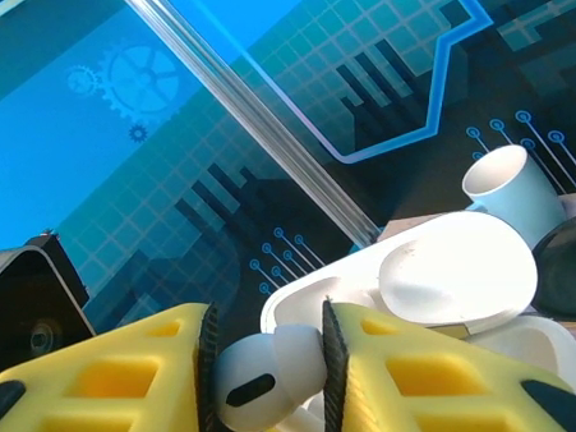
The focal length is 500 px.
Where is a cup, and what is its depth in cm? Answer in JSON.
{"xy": [506, 185], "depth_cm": 54.9}
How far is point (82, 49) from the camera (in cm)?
81.1
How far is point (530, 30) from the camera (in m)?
0.523
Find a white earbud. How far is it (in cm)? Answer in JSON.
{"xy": [267, 373], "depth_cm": 7.9}
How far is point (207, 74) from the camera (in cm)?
88.2
